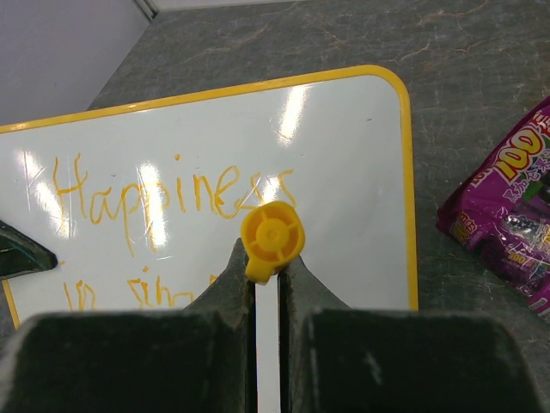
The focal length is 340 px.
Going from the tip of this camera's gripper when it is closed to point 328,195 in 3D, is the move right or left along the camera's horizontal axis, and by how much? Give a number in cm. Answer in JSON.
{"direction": "right", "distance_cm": 3.9}

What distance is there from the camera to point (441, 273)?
0.30 m

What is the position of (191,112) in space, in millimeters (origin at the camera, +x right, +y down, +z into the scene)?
(-59, -67, 239)

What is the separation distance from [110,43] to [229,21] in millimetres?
323

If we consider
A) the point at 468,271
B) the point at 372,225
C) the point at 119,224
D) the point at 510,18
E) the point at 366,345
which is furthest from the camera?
the point at 510,18

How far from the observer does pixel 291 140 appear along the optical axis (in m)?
0.22

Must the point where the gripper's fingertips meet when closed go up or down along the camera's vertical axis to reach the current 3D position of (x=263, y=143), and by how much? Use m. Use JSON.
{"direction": "up", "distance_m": 0.062}

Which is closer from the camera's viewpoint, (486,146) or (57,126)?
(57,126)

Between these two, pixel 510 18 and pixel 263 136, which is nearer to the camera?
pixel 263 136

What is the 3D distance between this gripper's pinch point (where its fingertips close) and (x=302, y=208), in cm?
8.4

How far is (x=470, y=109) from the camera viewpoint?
36.1 centimetres

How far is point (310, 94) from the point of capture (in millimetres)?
215

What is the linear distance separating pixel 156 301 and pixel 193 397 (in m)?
0.25

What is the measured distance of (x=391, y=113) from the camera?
0.20 m

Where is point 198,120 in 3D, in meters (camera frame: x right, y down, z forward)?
(-0.053, -0.062, 0.238)

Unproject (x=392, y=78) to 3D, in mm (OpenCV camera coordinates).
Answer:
(71, -76, 198)

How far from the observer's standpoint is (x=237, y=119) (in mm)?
232

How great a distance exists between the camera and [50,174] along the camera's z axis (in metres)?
0.27

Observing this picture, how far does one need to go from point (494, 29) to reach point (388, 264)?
35.8 cm

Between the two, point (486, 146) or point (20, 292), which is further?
point (486, 146)

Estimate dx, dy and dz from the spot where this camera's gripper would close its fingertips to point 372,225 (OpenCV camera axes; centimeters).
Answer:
(6.6, -0.6, 6.7)

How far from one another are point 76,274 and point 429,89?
41.7 cm

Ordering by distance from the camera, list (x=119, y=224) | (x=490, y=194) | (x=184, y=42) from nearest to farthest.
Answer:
(x=490, y=194) → (x=119, y=224) → (x=184, y=42)

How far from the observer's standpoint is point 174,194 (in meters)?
0.25

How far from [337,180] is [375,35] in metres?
0.35

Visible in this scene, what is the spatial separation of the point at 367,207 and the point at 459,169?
0.590ft

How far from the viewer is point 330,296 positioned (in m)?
0.09
